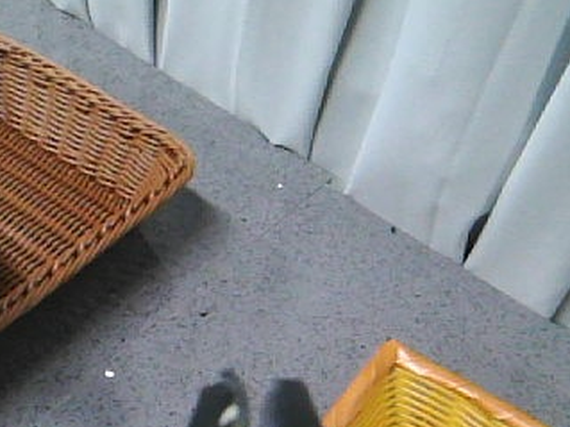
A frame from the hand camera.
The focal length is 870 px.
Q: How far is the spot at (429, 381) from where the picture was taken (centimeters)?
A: 53.4 centimeters
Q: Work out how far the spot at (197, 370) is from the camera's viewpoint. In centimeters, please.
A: 58.2 centimeters
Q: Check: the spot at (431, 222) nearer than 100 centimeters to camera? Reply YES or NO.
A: YES
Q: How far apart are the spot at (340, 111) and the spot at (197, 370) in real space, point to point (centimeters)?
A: 26.1 centimeters
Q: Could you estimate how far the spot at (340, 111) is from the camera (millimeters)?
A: 728 millimeters
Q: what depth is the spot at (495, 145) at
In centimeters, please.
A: 62.0 centimeters
